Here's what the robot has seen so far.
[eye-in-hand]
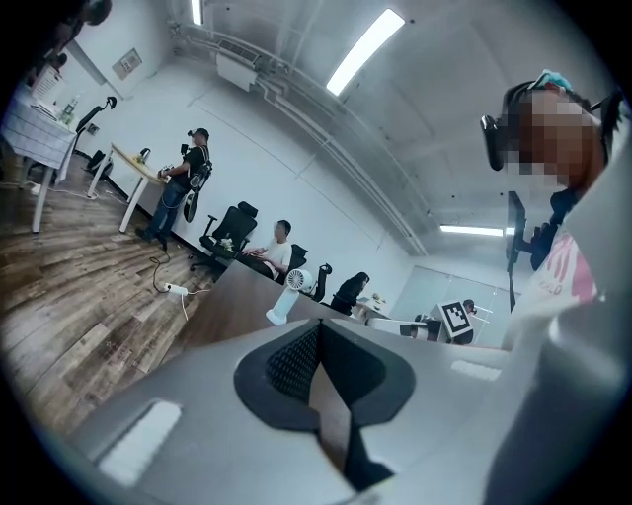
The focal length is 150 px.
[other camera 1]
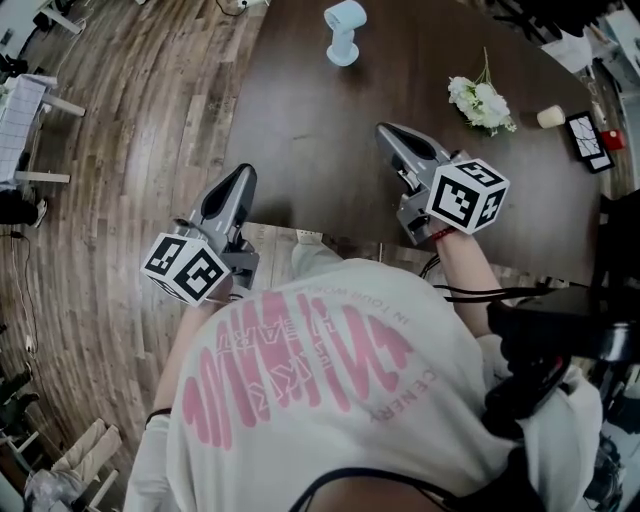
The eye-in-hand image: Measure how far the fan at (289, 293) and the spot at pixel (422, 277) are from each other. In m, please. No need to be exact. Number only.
4.2
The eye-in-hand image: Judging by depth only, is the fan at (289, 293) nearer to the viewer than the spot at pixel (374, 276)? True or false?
True
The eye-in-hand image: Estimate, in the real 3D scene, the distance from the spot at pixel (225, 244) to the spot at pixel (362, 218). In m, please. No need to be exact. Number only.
2.7
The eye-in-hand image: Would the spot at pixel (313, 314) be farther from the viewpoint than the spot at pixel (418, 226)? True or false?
False
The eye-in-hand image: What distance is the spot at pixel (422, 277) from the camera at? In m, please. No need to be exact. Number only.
3.4
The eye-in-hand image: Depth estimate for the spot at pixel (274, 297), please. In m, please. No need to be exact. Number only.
0.6
